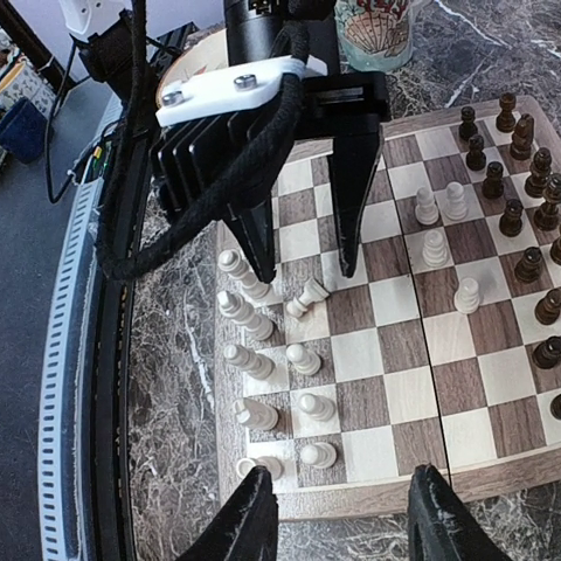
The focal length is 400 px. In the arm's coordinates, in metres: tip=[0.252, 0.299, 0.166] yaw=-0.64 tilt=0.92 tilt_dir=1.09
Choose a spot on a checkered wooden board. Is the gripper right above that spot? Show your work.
Checkered wooden board: at (430, 385)
Going straight down, the gripper lands at: (390, 472)
Offset right in the image ≈ 0.025 m
Offset up in the image ≈ 0.050 m
Image right, in the arm's axes = (cos(yaw), sin(yaw)) = (cos(-0.64), sin(-0.64)) = (0.802, -0.597)
Image up, in the arm's axes = (-sin(yaw), cos(yaw)) = (0.597, 0.802)
Move = offset right · image right + offset up · image up = 0.025 · (0.802, -0.597) + 0.050 · (0.597, 0.802) = (0.050, 0.025) m
New position = tip + move = (0.252, 0.299) + (0.050, 0.025) = (0.302, 0.324) m
Distance to move = √(0.050² + 0.025²) = 0.056 m
Lined up (within 0.02 m)? 0.056 ≥ 0.02, so no
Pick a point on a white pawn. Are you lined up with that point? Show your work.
White pawn: at (233, 306)
Going straight down, the gripper lands at: (390, 472)
Offset right in the image ≈ -0.080 m
Offset up in the image ≈ 0.090 m
Image right, in the arm's axes = (cos(yaw), sin(yaw)) = (cos(-0.64), sin(-0.64)) = (0.802, -0.597)
Image up, in the arm's axes = (-sin(yaw), cos(yaw)) = (0.597, 0.802)
Move = offset right · image right + offset up · image up = -0.080 · (0.802, -0.597) + 0.090 · (0.597, 0.802) = (-0.010, 0.120) m
New position = tip + move = (0.252, 0.299) + (-0.010, 0.120) = (0.242, 0.419) m
Distance to move = √((-0.010)² + 0.120²) = 0.120 m
Lined up (within 0.02 m)? 0.120 ≥ 0.02, so no
